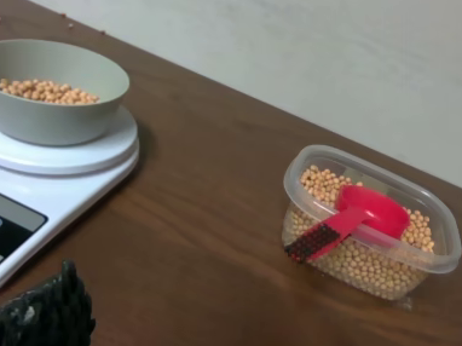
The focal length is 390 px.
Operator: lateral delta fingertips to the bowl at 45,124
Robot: 168 mm to the left
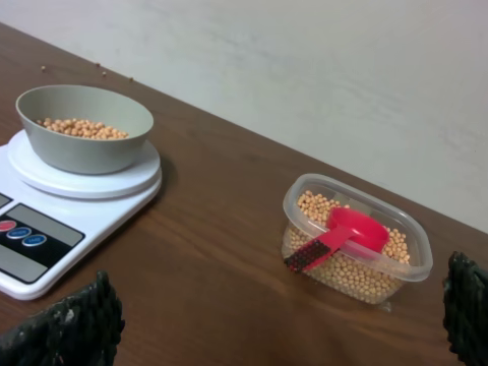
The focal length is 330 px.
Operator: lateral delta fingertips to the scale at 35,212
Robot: 202 mm to the left
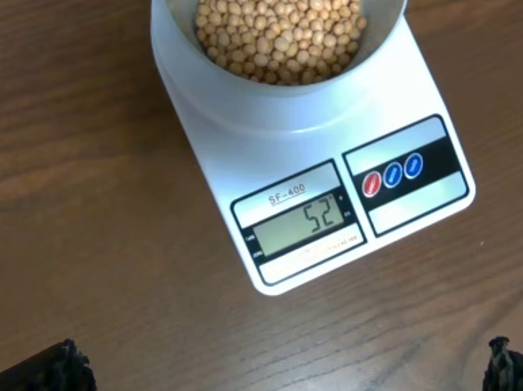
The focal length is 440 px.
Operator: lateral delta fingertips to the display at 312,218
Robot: 13 mm to the right
